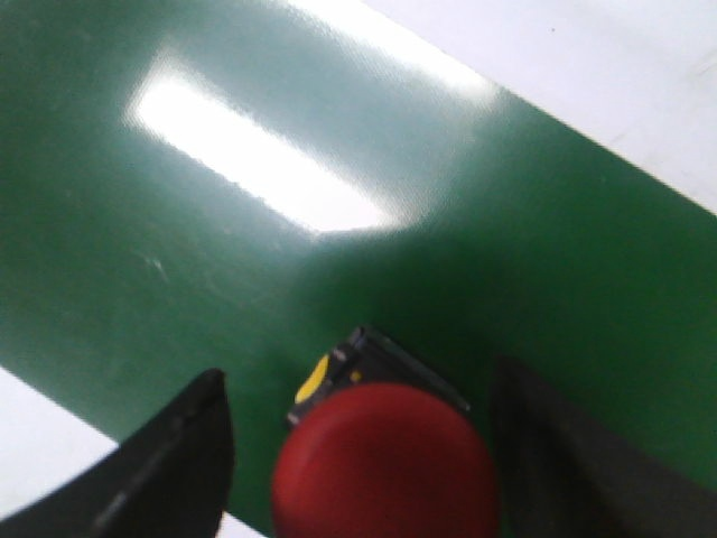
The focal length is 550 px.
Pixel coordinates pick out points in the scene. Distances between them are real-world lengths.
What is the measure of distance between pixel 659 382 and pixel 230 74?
0.156m

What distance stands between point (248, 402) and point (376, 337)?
0.045 meters

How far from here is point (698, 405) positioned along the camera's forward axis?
0.160 meters

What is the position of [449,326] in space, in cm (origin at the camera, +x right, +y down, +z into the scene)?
(2.8, 2.1, 16.4)

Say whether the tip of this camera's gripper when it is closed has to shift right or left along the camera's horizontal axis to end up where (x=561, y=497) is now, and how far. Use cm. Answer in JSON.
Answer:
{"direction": "right", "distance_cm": 2.8}

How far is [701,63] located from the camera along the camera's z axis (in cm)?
23.1

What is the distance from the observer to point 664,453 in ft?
0.527

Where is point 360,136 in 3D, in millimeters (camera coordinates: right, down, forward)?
(2, -36, 166)

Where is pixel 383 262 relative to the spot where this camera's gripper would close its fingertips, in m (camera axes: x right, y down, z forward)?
(0.006, -0.030, 0.049)

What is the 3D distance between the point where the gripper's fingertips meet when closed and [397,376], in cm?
3.4

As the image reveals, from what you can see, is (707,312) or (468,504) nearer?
(468,504)

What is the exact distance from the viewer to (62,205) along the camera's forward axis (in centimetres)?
17.2

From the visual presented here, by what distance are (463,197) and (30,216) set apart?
5.25 inches

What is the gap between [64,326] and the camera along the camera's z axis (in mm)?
172

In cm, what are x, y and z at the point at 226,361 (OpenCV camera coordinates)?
(-3.9, 3.2, 16.8)

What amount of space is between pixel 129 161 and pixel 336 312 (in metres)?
0.079

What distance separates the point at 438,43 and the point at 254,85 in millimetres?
101

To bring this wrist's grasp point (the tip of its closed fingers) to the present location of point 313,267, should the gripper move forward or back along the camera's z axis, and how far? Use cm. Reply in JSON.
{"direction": "forward", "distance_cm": 5.0}

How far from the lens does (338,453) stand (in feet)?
0.305

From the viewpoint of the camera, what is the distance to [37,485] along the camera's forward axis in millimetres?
246

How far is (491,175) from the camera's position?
0.537ft

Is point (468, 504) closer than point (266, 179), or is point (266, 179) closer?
point (468, 504)

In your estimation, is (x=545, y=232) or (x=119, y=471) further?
(x=545, y=232)

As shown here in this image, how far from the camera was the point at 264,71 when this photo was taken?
169mm

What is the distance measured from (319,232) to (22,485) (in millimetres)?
191
